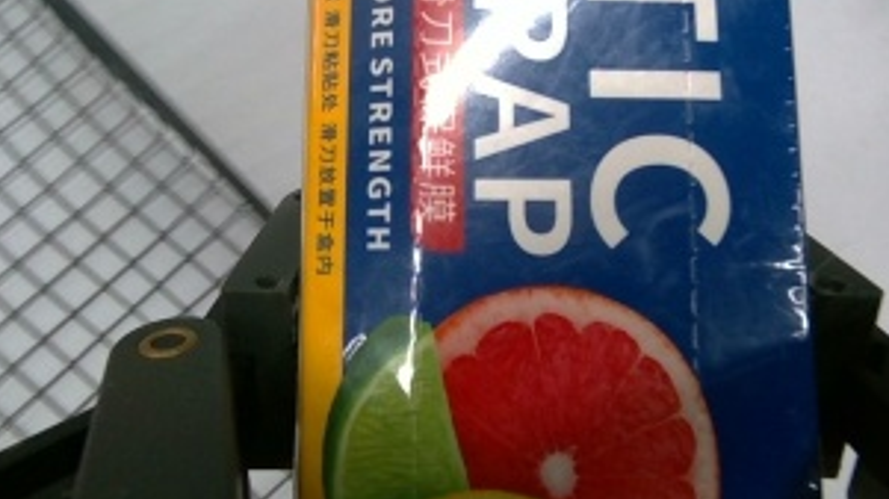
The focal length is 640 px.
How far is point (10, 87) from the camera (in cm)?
23.7
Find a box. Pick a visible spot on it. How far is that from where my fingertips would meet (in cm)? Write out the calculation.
Where the fingertips would meet: at (509, 230), depth ≈ 11.2 cm
Box: at (559, 408), depth ≈ 6.8 cm
Ahead = object depth − fingertip depth = 6.8 − 11.2 = -4.4 cm
Right of the fingertips ≈ 0.2 cm
Down from the fingertips ≈ 1.8 cm
Straight-line distance = √(ahead² + right² + down²) = √((-4.4)² + 0.2² + 1.8²) = 4.8 cm
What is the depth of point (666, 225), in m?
0.071
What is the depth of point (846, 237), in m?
0.250
